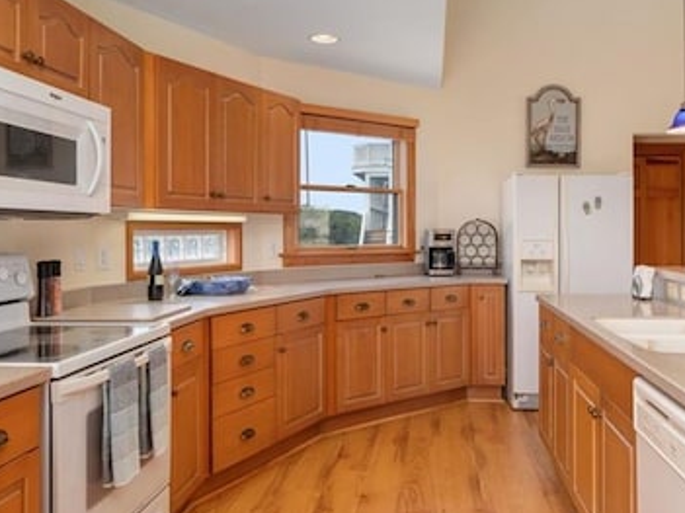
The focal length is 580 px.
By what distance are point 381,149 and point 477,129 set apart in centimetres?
80

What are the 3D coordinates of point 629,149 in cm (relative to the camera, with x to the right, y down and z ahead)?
(228, -85, 434)

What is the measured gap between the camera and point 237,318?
9.24 feet

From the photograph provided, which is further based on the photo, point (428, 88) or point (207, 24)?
point (428, 88)

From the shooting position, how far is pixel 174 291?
3.07m

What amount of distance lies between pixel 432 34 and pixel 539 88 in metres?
1.66

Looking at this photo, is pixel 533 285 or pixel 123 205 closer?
pixel 123 205

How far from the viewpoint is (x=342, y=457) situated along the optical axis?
10.6 feet

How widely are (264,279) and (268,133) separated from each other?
0.95 metres

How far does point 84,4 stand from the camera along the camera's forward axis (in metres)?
2.73

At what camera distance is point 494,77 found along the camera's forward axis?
4448mm

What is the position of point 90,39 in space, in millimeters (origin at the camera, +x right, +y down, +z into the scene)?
(-977, -856, 2311)

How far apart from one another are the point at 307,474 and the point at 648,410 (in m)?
1.94

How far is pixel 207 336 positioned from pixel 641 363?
179 cm

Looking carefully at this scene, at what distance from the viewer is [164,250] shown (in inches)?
130

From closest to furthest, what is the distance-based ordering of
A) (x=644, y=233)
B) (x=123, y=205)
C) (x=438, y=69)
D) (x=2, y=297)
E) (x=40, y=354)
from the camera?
(x=40, y=354) → (x=2, y=297) → (x=123, y=205) → (x=438, y=69) → (x=644, y=233)

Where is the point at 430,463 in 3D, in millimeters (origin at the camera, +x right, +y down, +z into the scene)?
(473, 1073, 3114)

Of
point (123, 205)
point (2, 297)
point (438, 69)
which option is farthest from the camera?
point (438, 69)

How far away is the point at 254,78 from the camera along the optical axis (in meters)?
3.78

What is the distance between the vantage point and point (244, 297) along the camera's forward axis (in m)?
2.99

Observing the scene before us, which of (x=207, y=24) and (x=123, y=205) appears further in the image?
(x=207, y=24)

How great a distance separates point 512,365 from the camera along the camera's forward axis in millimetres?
3974

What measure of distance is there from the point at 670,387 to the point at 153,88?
2.40m
